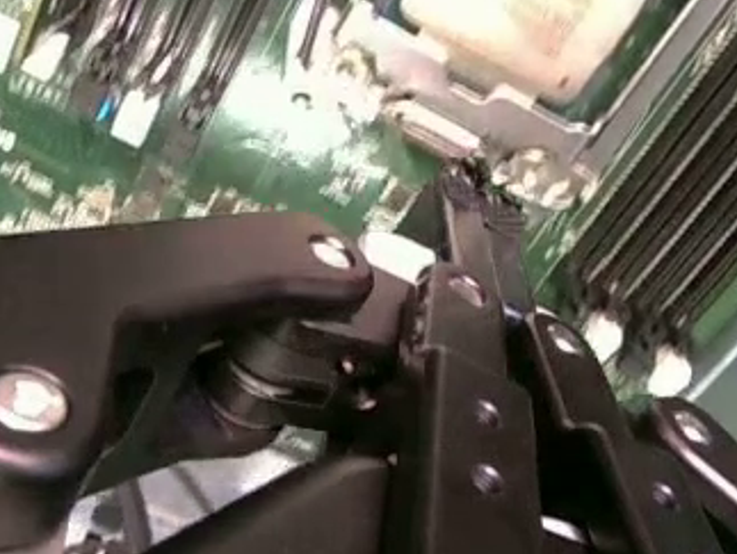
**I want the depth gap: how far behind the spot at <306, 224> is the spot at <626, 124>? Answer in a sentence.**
From the camera, the spot at <626, 124> is more distant than the spot at <306, 224> by 7.7cm.

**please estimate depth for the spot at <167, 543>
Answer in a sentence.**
The depth of the spot at <167, 543> is 7.1cm.

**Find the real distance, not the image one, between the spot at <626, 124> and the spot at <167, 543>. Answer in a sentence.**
The direct distance between the spot at <626, 124> and the spot at <167, 543> works out to 15.5cm.

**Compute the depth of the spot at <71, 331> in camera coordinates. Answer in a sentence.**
The photo places the spot at <71, 331> at a depth of 8.0cm.

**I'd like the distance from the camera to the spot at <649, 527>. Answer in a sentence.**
The camera is separated from the spot at <649, 527> by 8.7cm.

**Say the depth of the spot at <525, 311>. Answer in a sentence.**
Measured from the camera, the spot at <525, 311> is 13.4cm away.

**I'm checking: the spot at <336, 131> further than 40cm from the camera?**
no

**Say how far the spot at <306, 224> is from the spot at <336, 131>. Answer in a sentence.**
The actual distance between the spot at <306, 224> and the spot at <336, 131> is close to 8.7cm.

